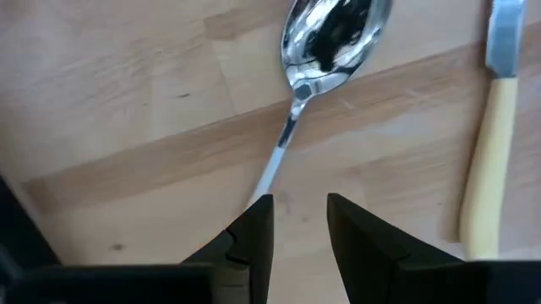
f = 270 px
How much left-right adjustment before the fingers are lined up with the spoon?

right: 0.018 m

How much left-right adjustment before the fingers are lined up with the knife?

right: 0.111 m

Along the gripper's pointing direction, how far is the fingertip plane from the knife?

0.043 m

